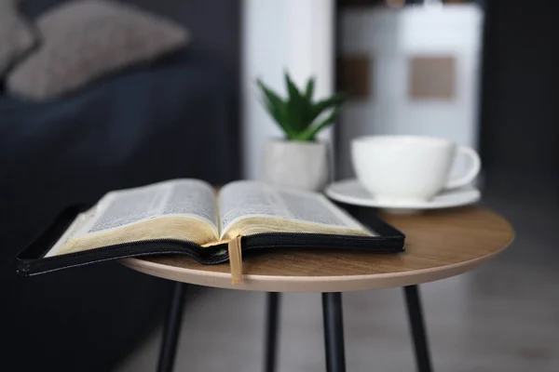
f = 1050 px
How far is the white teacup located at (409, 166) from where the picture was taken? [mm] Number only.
1015
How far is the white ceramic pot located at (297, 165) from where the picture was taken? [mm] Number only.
1092
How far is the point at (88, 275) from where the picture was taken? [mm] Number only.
1271
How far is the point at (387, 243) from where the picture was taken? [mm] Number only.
856
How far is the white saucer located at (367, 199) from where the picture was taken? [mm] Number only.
1048
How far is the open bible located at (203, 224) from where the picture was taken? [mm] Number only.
855
